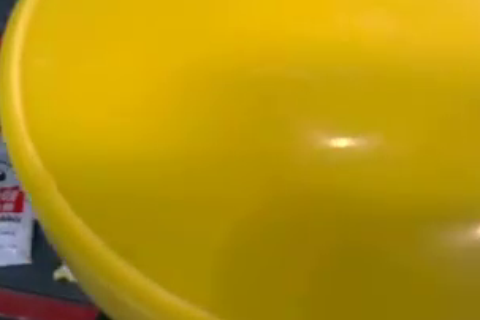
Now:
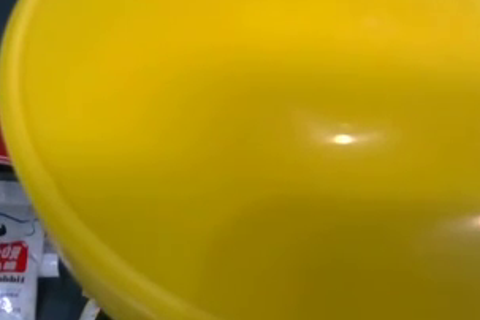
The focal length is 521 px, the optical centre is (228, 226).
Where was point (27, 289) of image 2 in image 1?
[23, 228]
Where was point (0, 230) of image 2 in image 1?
[1, 176]
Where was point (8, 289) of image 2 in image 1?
[6, 227]
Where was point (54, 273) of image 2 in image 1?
hidden
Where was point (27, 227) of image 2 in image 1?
hidden
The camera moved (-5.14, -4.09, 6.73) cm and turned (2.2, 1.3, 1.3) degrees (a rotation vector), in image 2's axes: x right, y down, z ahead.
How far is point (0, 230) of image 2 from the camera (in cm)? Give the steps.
Same point in image 1: (1, 176)
Lens distortion: small
Corrected for the turn = (1, 176) rotated by (-2.2, -1.3, -1.3) degrees = (-13, 201)
Disparity in y = 201 − 230 = -29 px
Pixels from centre = 201 − 226 = -25 px
Depth = (focal length × move down − pixels from centre × move ahead) ÷ disparity = (521 × (-4.09) − (-25) × 6.73) ÷ (-29) = (-2130.89 − (-168.25)) ÷ (-29) = -1962.64 ÷ (-29) = 67.7 cm
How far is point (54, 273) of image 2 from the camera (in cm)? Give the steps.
Same point in image 1: hidden, so can't triangulate
Depth ≈ 68.5 cm
